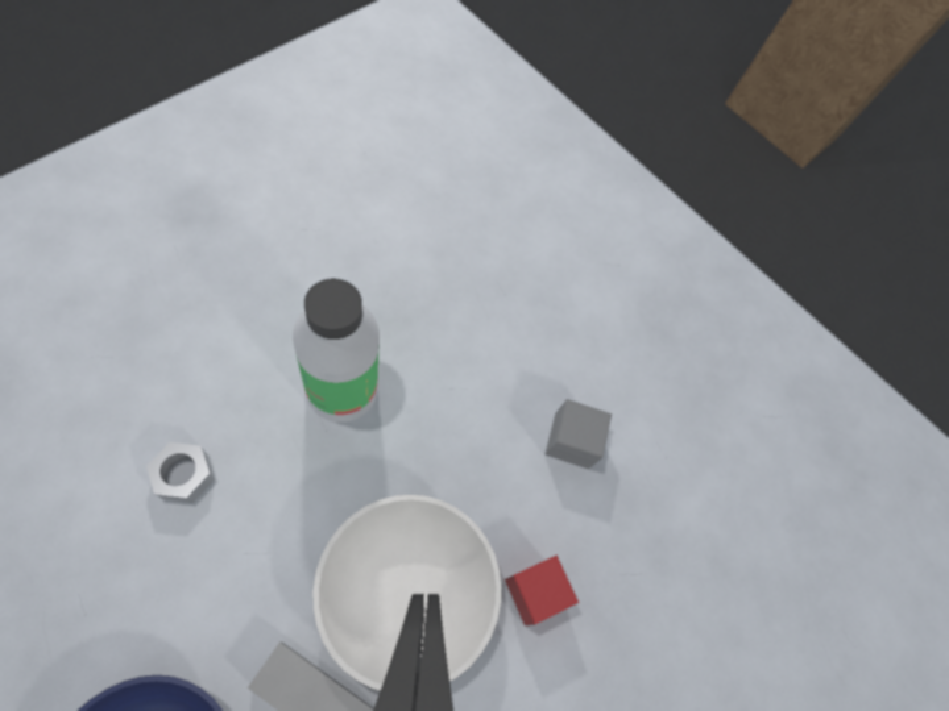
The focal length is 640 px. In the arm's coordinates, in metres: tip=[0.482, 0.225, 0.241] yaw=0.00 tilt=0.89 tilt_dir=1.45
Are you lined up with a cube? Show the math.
Cube: pixel (541, 591)
Spot straight below the gripper: (390, 627)
Gap right in the image ≈ 0.086 m
Gap up in the image ≈ 0.020 m
Image right, in the arm's axes = (cos(yaw), sin(yaw)) = (cos(0.00), sin(0.00)) = (1.000, 0.000)
Image up, in the arm's axes = (-sin(yaw), cos(yaw)) = (0.000, 1.000)
Move = gap right × image right + gap up × image up = 0.086 × (1.000, 0.000) + 0.020 × (0.000, 1.000) = (0.086, 0.020) m
New position = tip + move = (0.482, 0.225) + (0.086, 0.020) = (0.568, 0.245) m
Length of the move = √(0.086² + 0.020²) = 0.088 m
Lined up (within 0.02 m)? 0.088 ≥ 0.02, so no
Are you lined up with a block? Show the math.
Block: pixel (301, 685)
Spot straight below the gripper: (390, 627)
Gap right in the image ≈ -0.047 m
Gap up in the image ≈ -0.030 m
Image right, in the arm's axes = (cos(yaw), sin(yaw)) = (cos(0.00), sin(0.00)) = (1.000, 0.000)
Image up, in the arm's axes = (-sin(yaw), cos(yaw)) = (0.000, 1.000)
Move = gap right × image right + gap up × image up = -0.047 × (1.000, 0.000) + (-0.030) × (0.000, 1.000) = (-0.047, -0.030) m
New position = tip + move = (0.482, 0.225) + (-0.047, -0.030) = (0.435, 0.195) m
Length of the move = √((-0.047)² + (-0.030)²) = 0.056 m
Lined up (within 0.02 m)? 0.056 ≥ 0.02, so no
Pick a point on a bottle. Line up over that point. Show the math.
Bottle: pixel (338, 350)
Spot straight below the gripper: (390, 627)
Gap right in the image ≈ -0.040 m
Gap up in the image ≈ 0.135 m
Image right, in the arm's axes = (cos(yaw), sin(yaw)) = (cos(0.00), sin(0.00)) = (1.000, 0.000)
Image up, in the arm's axes = (-sin(yaw), cos(yaw)) = (0.000, 1.000)
Move = gap right × image right + gap up × image up = -0.040 × (1.000, 0.000) + 0.135 × (0.000, 1.000) = (-0.040, 0.135) m
New position = tip + move = (0.482, 0.225) + (-0.040, 0.135) = (0.442, 0.360) m
Length of the move = √((-0.040)² + 0.135²) = 0.141 m
Lined up already (within 0.02 m)? 0.141 ≥ 0.02, so no
